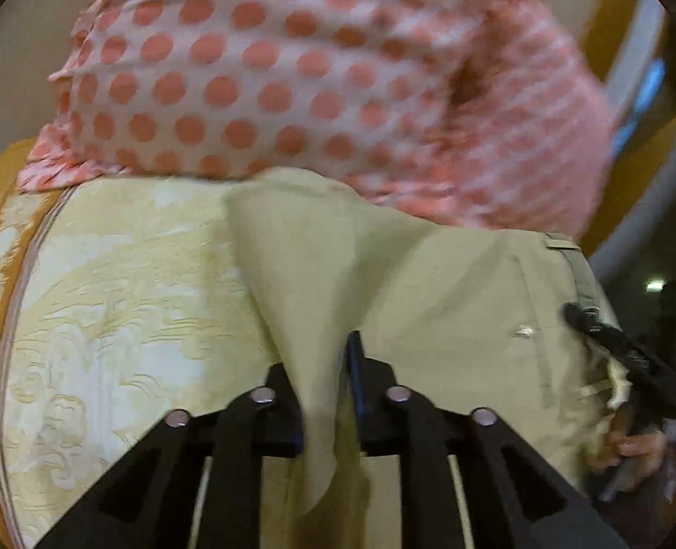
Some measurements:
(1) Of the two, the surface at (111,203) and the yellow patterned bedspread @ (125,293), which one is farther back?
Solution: the surface at (111,203)
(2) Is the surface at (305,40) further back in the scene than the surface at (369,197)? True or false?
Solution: False
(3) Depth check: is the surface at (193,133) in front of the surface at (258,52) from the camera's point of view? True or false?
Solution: False
